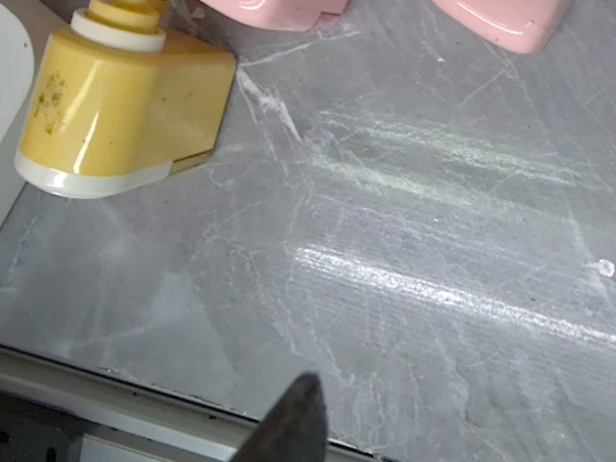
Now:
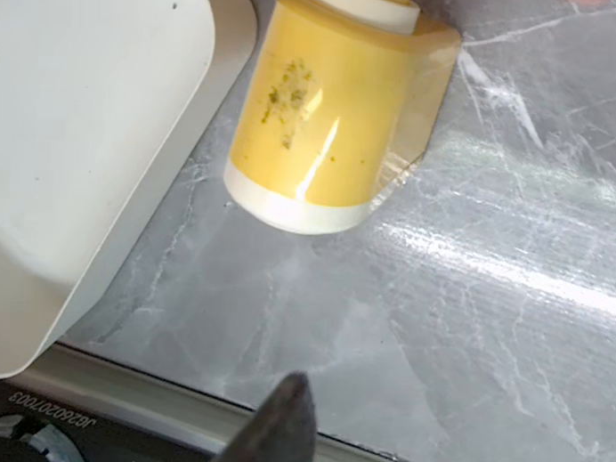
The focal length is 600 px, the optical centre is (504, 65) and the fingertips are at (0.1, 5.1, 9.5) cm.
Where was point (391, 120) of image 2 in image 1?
[139, 114]
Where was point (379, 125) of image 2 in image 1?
[128, 117]
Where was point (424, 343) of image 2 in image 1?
[219, 303]
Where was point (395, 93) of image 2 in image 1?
[142, 94]
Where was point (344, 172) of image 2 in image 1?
[100, 150]
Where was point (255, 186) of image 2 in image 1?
[36, 165]
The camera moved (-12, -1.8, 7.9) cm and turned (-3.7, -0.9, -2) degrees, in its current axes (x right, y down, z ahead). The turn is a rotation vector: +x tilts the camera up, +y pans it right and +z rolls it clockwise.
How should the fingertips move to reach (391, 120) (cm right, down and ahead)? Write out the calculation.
Match in image 1: (139, 114)
Lens distortion: small
Without the rotation = (139, 114) rotated by (3.7, 0.9, 2) degrees = (152, 62)
Shift in x = 152 - 391 = -239 px
Pixels from centre = 152 - 504 = -352 px
Depth = (focal length * move right - pixels from centre * move ahead) / shift = (600 * (-12) - (-352) * 7.9) / (-239) = (-7200 - (-2780.8)) / (-239) = -4419.2 / (-239) = 18.5 cm
Right of the camera = (x - centre x) * depth / focal length = (391 - 504) * 18.5 / 600 = -3.5 cm
Down from the camera = (y - centre y) * depth / focal length = (120 - 65) * 18.5 / 600 = 1.7 cm
From the fingertips = (right, down, depth) - fingertips = (-3.5, 1.7, 18.5) - (0.1, 5.1, 9.5) = (-3.6, -3.4, 9.0) cm
Is that point where the fingertips would close? no
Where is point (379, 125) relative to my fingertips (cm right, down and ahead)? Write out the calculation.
Match in image 1: (128, 117)
Lens distortion: small
Without the rotation = (128, 117) rotated by (3.7, 0.9, 2) degrees = (141, 65)
Shift in x = 141 - 379 = -238 px
Pixels from centre = 141 - 504 = -363 px
Depth = (focal length * move right - pixels from centre * move ahead) / shift = (600 * (-12) - (-363) * 7.9) / (-238) = (-7200 - (-2867.7)) / (-238) = -4332.3 / (-238) = 18.2 cm
Right of the camera = (x - centre x) * depth / focal length = (379 - 504) * 18.2 / 600 = -3.8 cm
Down from the camera = (y - centre y) * depth / focal length = (125 - 65) * 18.2 / 600 = 1.8 cm
From the fingertips = (right, down, depth) - fingertips = (-3.8, 1.8, 18.2) - (0.1, 5.1, 9.5) = (-3.9, -3.3, 8.7) cm
Is that point where the fingertips would close? no
